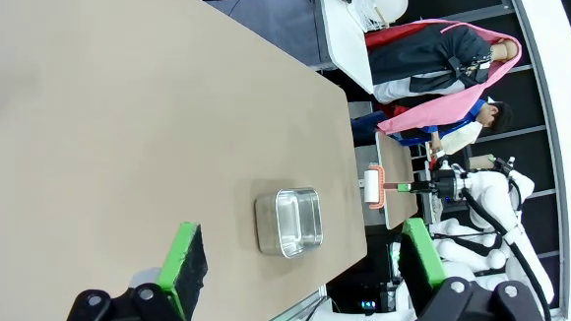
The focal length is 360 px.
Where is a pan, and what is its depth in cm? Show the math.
Location: (289, 222)
Opposite edges: (285, 189), (291, 258)
Size in the image = √((291 - 285)² + (258 - 189)²) = 69 px
Real size ≈ 12.9 cm
Depth = focal length × real size / size in the image = 360 × 12.9 / 69 = 67.3 cm
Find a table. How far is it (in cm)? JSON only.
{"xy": [101, 114], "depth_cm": 38.9}
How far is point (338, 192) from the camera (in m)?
1.027
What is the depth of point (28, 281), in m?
0.259
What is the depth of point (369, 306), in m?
2.598
